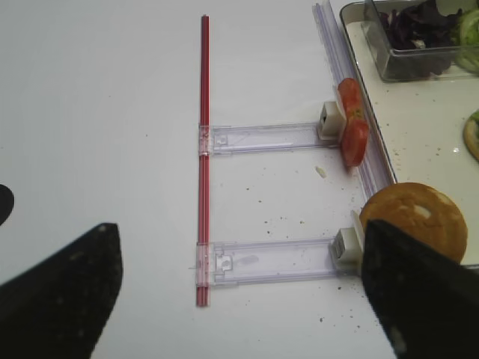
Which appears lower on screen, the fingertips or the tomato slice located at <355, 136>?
In the photo, the fingertips appear lower than the tomato slice located at <355, 136>.

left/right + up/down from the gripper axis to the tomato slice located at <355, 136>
Move 11.1 cm to the right and 3.5 cm down.

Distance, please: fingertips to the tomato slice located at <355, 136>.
Distance is 26.0 cm.

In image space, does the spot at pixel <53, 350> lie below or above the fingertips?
The spot at pixel <53, 350> appears below the fingertips in the picture.

